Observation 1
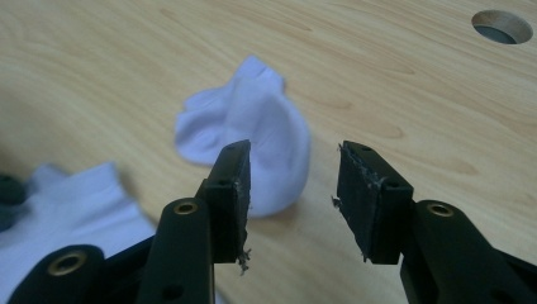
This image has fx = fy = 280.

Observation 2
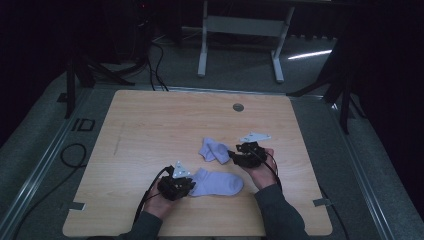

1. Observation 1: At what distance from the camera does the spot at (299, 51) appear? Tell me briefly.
Roughly 24.1 centimetres.
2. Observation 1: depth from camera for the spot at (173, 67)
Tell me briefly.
About 23.5 centimetres from the camera.
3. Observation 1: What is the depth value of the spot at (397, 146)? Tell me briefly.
Looks like 19.1 centimetres.
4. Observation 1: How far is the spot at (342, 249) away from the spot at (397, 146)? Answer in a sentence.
I'd say 8.3 centimetres.
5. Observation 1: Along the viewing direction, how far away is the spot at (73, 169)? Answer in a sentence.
The camera is 18.7 centimetres from the spot at (73, 169).
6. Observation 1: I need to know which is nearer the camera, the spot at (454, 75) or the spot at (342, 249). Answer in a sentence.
That's the spot at (342, 249).
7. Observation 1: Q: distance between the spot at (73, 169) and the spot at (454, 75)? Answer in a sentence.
It comes to 29.7 centimetres.
